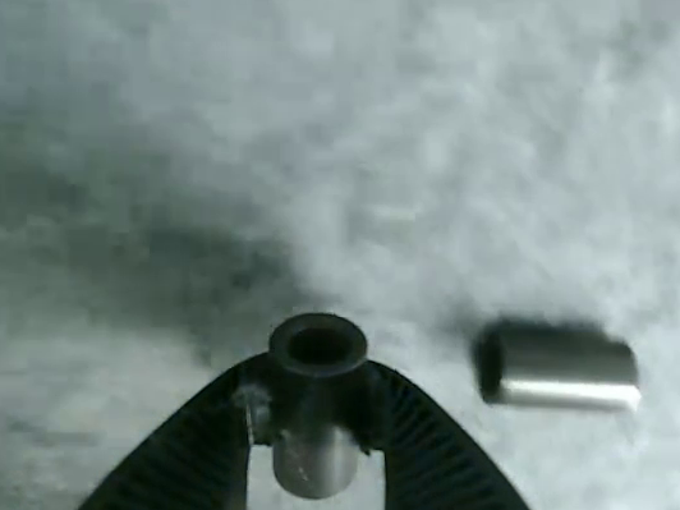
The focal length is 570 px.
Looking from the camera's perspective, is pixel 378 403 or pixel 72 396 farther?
pixel 72 396

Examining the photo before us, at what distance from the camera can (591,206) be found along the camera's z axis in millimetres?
118

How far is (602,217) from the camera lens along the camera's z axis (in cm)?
12.0

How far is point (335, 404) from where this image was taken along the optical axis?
102mm

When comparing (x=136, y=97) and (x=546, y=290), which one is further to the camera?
(x=546, y=290)

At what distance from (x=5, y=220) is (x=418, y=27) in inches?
3.23

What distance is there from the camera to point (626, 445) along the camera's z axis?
0.167 meters

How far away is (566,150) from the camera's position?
11.0 centimetres

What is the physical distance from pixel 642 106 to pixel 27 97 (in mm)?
107

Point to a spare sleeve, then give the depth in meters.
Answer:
[557, 368], 0.127 meters

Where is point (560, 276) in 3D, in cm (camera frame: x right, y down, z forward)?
(4.9, 0.5, 12.8)

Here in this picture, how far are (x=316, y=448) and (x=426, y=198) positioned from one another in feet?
0.171

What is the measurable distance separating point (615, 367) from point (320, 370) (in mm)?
73

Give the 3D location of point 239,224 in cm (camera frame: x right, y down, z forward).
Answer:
(-2.0, -0.6, 11.3)

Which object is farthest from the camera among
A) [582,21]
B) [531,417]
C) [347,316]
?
[531,417]

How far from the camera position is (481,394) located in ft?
0.451

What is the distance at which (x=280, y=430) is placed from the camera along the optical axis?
0.352 feet

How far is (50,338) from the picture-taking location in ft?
0.414
